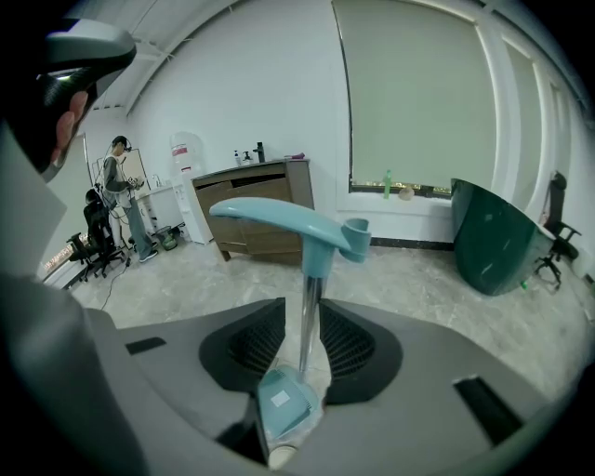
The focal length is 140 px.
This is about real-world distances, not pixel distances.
The straight-line distance between the point at column 182, row 167 and the point at column 241, row 237 is 117.8 centimeters.
In this image, the depth of the point at column 182, row 167 is roughly 122.5 centimeters.
Ranking the point at column 390, row 297 and the point at column 386, row 205 by depth, the farther comes out as the point at column 386, row 205.
In this image, the depth of the point at column 212, row 221 is roughly 104.1 centimeters.
